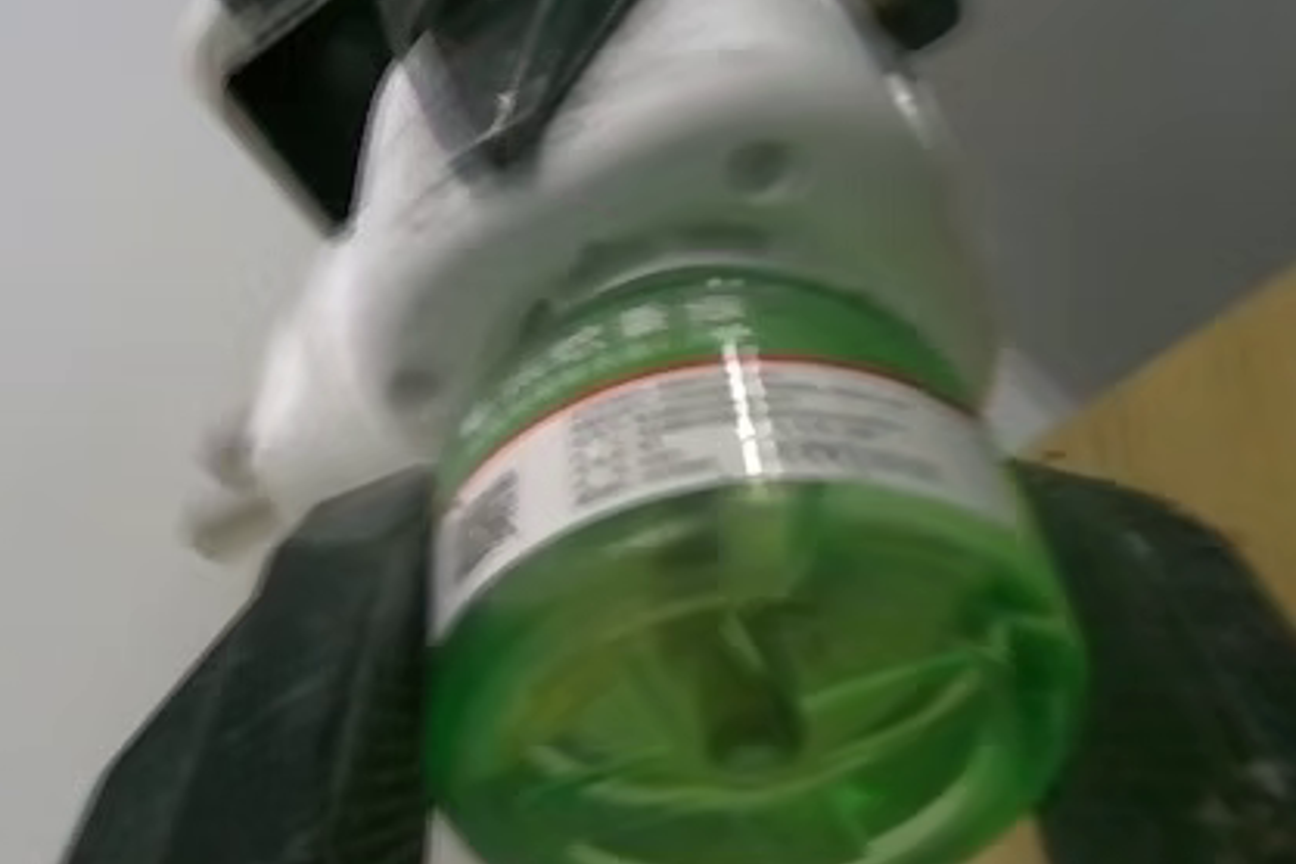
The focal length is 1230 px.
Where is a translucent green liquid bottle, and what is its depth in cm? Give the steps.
Position in the image: (759, 663)
Opposite edges: (436, 596), (1061, 596)
Size in pixels = 1061 - 436 = 625 px
Real size ≈ 3.8 cm
Distance = focal length * real size / size in pixels = 1230 * 3.8 / 625 = 7.5 cm
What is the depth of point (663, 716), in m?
0.076
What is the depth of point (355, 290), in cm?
9.9
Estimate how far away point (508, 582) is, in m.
0.072
